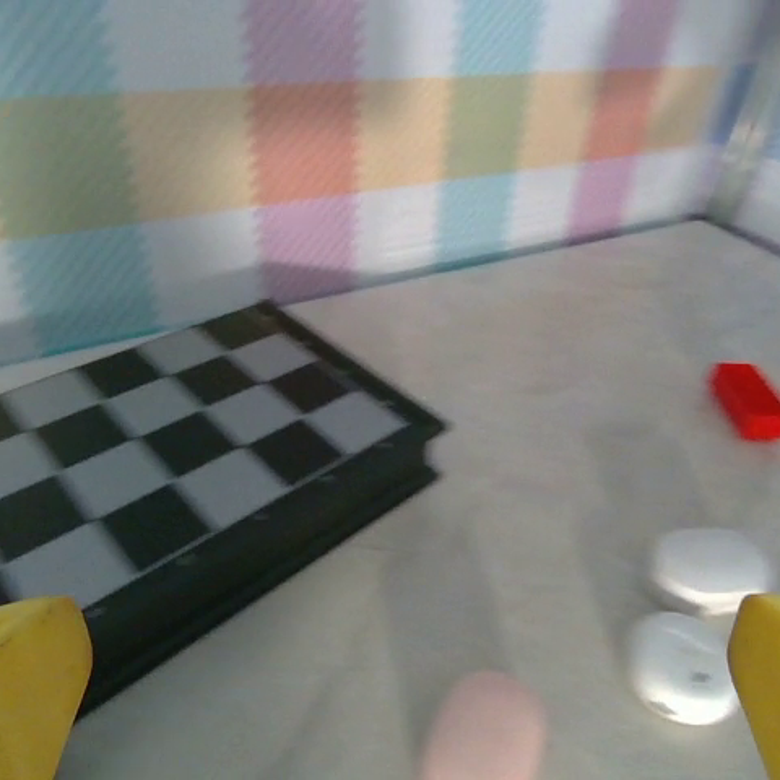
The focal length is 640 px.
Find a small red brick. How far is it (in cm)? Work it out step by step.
Position in the image: (748, 400)
Edges: (718, 364), (778, 439)
Size in the image = √((778 − 718)² + (439 − 364)²) = 96 px
True size ≈ 6.7 cm
Depth = focal length × true size ÷ size in the image = 640 × 6.7 ÷ 96 = 44.7 cm
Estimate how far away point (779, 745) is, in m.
0.082
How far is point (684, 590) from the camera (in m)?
0.309
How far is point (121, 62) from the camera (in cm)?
40.0
